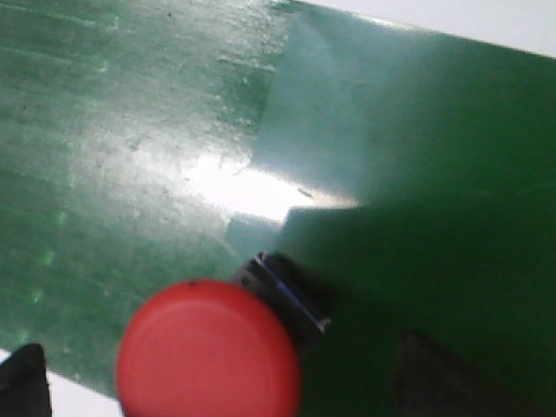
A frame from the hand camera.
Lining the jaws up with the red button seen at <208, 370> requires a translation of 0 centimetres left and 1 centimetre up.
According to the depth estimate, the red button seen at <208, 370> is 10 centimetres from the camera.
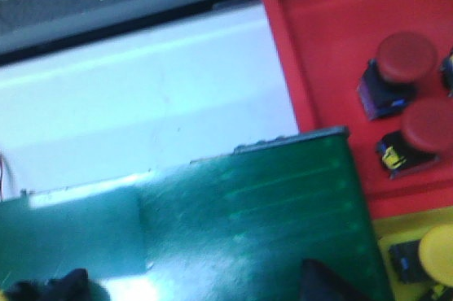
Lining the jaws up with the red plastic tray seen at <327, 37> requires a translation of 12 centimetres right and 7 centimetres up.
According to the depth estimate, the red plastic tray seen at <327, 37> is 37 centimetres from the camera.
